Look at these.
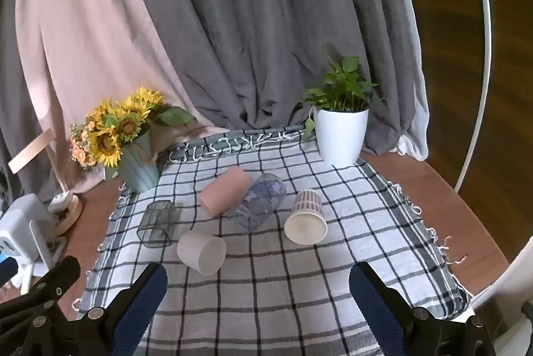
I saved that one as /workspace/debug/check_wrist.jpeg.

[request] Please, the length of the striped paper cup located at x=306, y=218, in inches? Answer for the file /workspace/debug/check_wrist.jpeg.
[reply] close to 3.8 inches
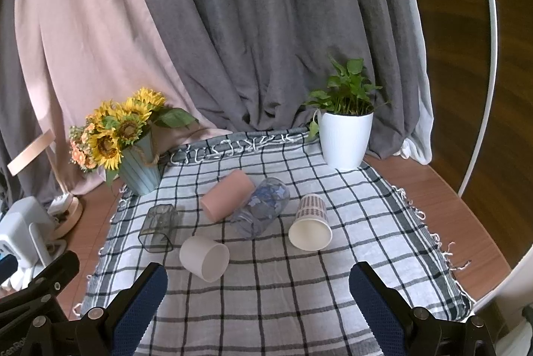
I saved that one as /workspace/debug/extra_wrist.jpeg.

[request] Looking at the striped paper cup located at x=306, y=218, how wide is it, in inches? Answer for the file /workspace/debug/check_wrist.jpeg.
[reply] Maybe 2.6 inches.
